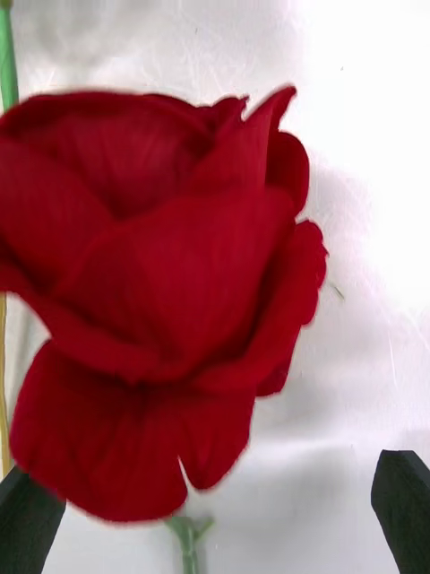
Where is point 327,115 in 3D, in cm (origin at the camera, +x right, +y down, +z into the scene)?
(3.4, -5.0, 10.1)

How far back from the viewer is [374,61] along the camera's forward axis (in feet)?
0.319

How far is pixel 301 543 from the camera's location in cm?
12.5

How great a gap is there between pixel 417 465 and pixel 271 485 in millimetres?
54

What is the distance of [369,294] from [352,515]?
0.256ft

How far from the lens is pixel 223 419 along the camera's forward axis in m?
0.063

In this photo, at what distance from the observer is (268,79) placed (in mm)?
100

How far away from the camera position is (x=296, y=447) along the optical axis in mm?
119

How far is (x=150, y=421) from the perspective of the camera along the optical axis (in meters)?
0.061

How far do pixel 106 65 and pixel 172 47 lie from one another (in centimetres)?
2.1

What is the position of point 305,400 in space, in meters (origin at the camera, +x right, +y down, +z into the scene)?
(0.031, 0.037, 0.116)

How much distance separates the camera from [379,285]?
0.107 m

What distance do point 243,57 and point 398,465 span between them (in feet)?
0.383

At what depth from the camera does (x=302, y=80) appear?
100 millimetres

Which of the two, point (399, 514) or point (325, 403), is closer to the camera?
point (399, 514)

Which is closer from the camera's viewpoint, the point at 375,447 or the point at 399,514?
the point at 399,514

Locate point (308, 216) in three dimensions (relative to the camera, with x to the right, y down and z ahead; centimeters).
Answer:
(2.9, -2.2, 10.6)

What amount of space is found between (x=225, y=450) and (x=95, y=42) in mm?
115

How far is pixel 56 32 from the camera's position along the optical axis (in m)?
0.104

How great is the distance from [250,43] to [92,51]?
0.047 meters
